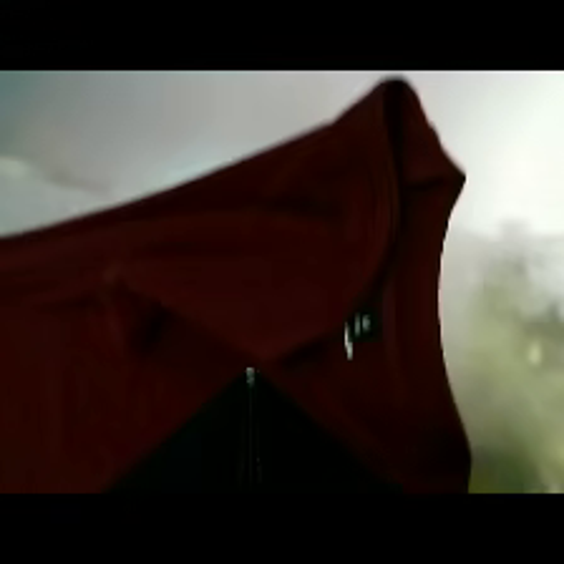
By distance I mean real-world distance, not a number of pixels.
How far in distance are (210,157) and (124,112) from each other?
0.402 feet

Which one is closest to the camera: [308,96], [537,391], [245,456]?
[245,456]

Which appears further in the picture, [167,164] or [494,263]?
[167,164]

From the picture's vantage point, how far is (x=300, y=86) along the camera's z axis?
1.091ft

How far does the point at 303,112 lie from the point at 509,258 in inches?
5.78

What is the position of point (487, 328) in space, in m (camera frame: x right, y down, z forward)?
(0.103, 0.007, 0.247)

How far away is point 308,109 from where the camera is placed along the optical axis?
32.5 centimetres

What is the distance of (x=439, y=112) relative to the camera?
0.27m

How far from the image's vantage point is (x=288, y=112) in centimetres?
33.6

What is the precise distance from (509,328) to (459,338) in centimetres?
2.2

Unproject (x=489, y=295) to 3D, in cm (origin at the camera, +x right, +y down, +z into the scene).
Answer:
(10.5, -0.7, 24.7)

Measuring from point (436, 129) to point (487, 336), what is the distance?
3.93 inches

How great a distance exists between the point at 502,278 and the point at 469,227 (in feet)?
0.09

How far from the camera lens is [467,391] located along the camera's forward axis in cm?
25.1

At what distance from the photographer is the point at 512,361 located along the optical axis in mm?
239

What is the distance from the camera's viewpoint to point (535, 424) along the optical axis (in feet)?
0.76

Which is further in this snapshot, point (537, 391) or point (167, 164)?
point (167, 164)

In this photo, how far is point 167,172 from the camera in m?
0.41

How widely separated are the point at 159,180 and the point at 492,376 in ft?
0.89

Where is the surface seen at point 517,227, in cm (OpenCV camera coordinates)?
(11.4, -3.6, 24.1)

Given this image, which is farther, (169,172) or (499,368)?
(169,172)

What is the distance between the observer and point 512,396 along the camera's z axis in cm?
23.7

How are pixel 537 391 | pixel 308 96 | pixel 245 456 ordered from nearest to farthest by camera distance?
1. pixel 245 456
2. pixel 537 391
3. pixel 308 96
